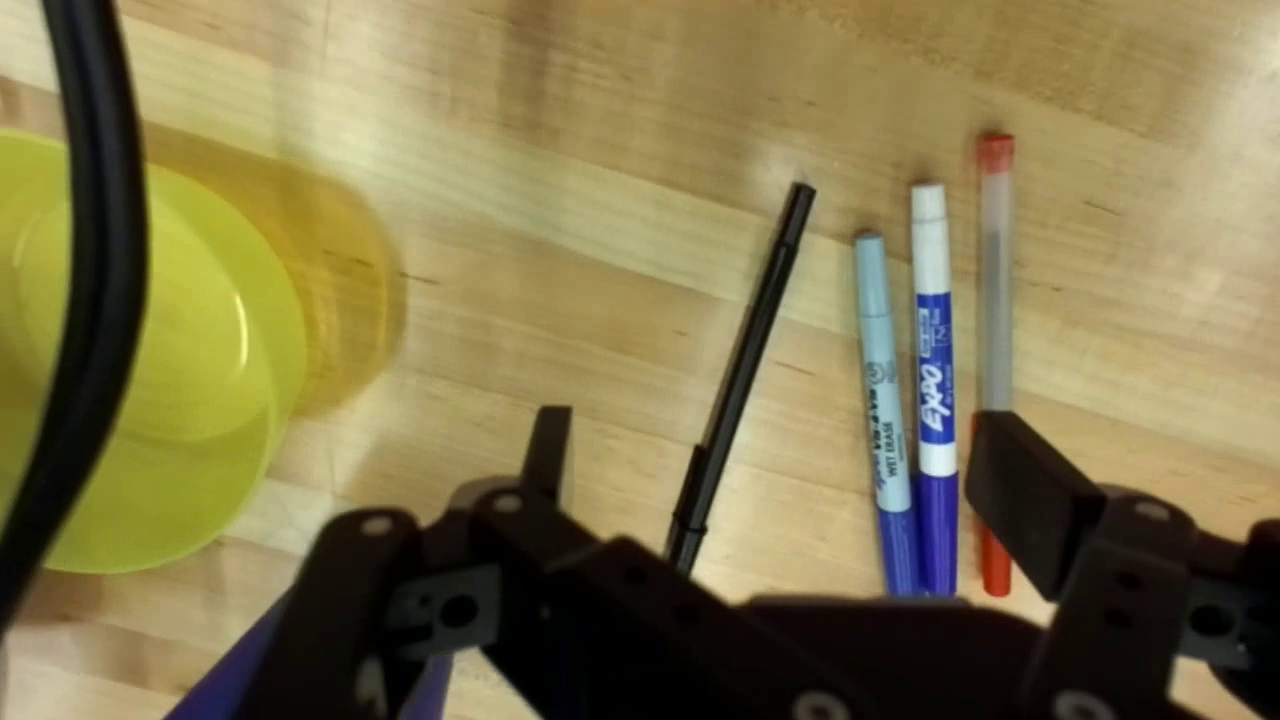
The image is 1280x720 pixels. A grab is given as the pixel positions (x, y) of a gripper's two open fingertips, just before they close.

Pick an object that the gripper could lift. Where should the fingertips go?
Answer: [[693, 368], [784, 392]]

